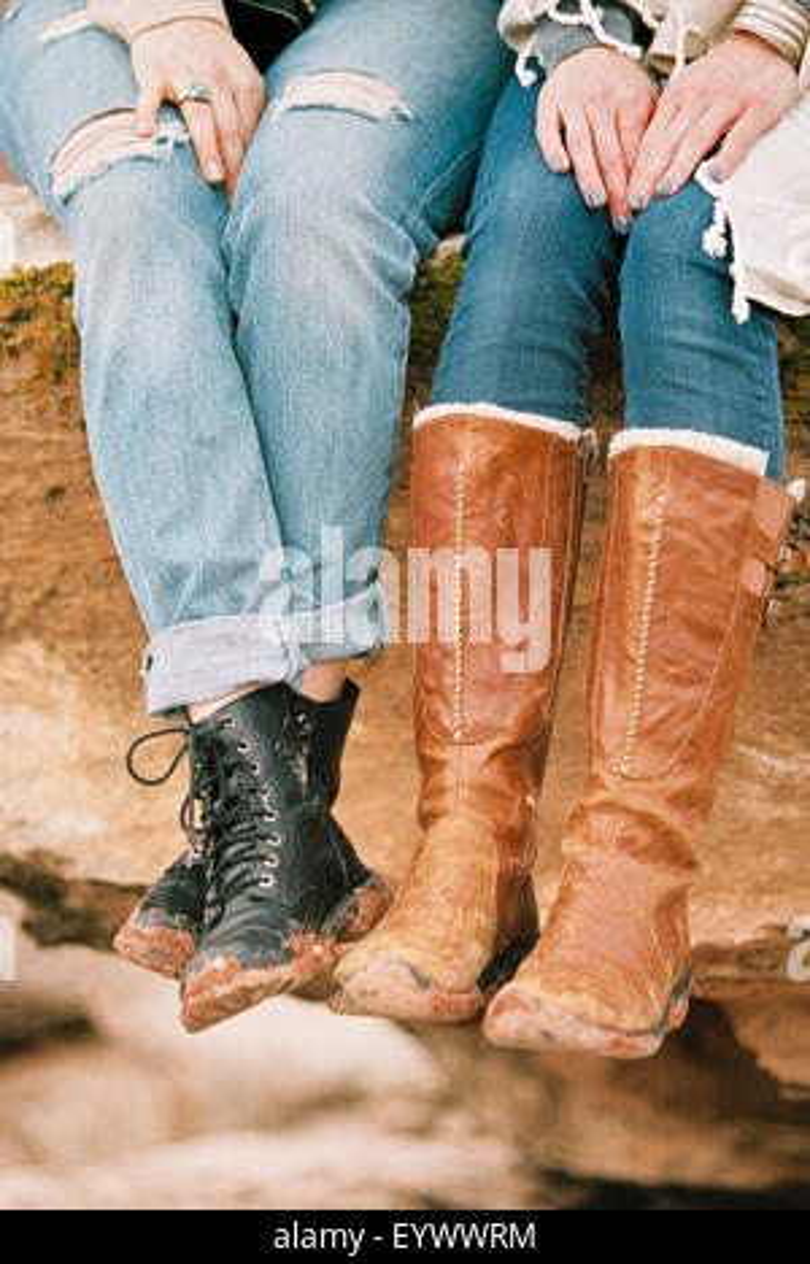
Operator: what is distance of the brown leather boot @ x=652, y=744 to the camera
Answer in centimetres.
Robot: 133.3 centimetres.
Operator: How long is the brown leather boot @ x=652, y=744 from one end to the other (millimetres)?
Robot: 430 millimetres.
